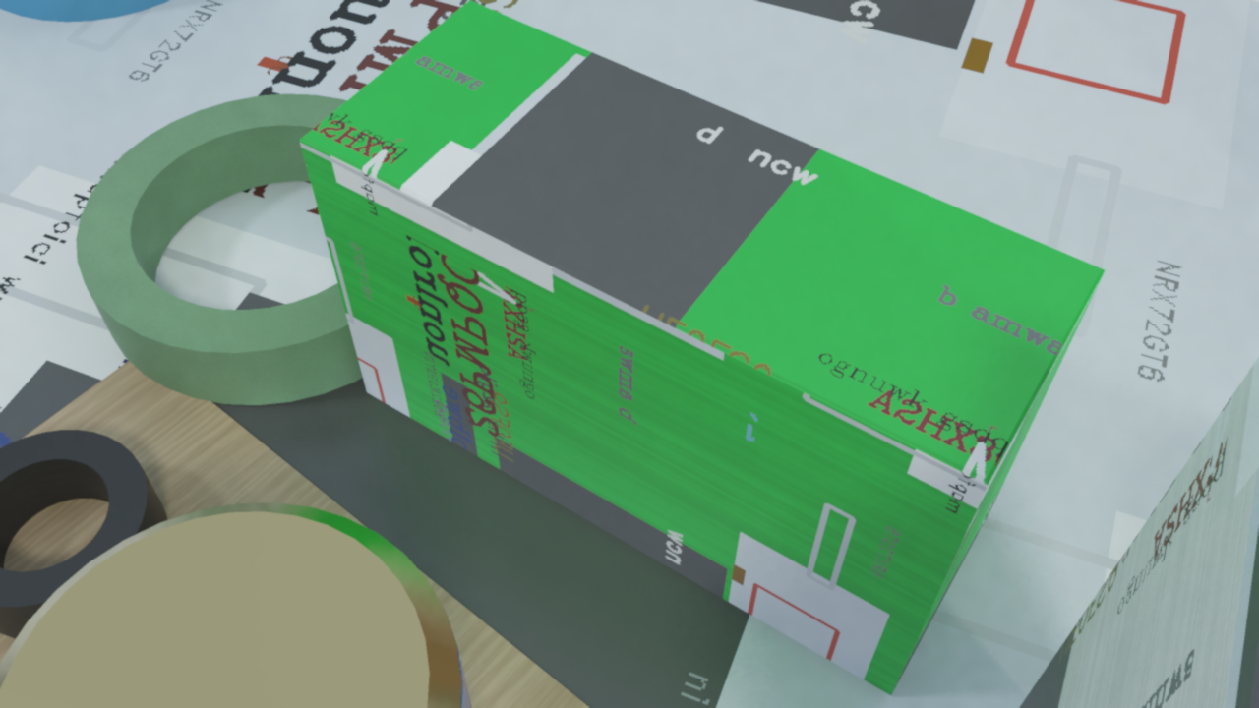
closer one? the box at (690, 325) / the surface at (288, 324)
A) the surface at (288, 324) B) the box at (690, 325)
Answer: B)
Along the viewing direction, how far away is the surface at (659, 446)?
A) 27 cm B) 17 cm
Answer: A)
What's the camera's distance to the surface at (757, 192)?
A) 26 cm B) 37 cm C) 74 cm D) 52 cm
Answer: A)
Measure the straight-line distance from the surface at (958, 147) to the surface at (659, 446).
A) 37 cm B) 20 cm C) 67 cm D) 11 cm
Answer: B)
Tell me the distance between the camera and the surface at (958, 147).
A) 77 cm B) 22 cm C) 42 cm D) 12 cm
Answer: C)
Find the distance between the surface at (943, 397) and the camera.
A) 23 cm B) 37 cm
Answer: A)
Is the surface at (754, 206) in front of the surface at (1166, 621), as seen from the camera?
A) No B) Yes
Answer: A)
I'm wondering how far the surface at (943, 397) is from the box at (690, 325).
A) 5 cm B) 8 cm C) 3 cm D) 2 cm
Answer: A)
